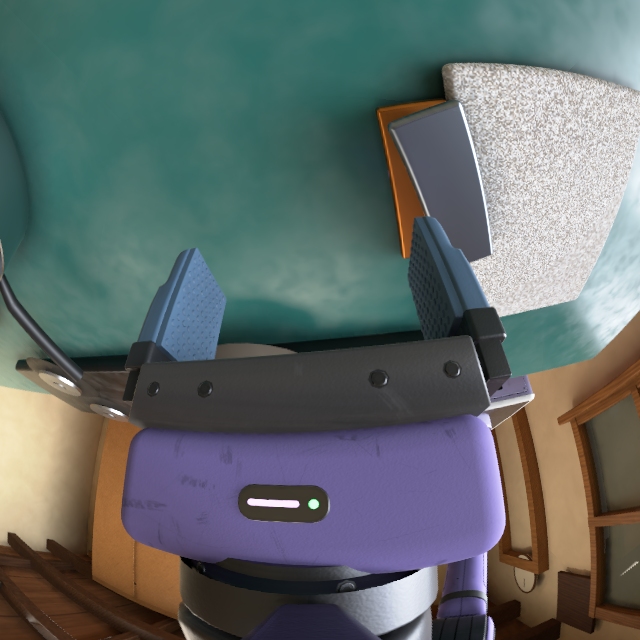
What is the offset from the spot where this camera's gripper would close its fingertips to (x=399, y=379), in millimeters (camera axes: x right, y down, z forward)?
(24, 41, -66)

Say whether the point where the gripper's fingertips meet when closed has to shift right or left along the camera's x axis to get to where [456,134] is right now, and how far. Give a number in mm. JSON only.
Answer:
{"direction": "right", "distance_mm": 88}

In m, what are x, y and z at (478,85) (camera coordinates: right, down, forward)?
(0.102, -0.151, 0.119)

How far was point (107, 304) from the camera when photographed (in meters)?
0.31

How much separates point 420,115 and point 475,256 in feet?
0.43

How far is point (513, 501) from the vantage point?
210.0cm

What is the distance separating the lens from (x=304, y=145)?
0.17m

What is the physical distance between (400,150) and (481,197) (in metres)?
0.07

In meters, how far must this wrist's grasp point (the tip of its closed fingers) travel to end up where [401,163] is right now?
0.12

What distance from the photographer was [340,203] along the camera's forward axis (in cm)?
21.5

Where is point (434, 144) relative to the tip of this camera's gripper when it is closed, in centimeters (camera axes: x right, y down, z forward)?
(7.5, -7.9, 1.2)

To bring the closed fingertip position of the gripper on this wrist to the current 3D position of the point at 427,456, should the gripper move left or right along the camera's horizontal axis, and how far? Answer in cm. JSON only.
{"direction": "right", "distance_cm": 2.7}

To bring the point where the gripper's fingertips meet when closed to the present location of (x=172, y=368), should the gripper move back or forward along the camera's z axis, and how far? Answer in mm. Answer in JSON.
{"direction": "back", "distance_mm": 56}

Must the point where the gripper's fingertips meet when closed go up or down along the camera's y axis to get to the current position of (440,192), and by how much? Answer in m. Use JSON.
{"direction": "up", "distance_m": 0.059}

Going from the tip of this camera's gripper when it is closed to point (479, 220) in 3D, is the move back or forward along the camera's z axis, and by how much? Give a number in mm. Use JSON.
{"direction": "forward", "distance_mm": 56}

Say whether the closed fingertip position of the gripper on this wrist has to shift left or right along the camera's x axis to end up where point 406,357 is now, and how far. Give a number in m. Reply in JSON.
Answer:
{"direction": "right", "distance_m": 0.026}

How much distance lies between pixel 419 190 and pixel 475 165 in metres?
0.04

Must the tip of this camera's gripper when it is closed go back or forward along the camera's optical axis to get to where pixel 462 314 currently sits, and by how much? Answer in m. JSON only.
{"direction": "back", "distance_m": 0.051}

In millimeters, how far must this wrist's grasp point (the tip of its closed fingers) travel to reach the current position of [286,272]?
153

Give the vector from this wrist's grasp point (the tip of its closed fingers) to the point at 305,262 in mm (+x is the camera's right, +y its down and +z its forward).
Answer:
(-8, -28, 139)
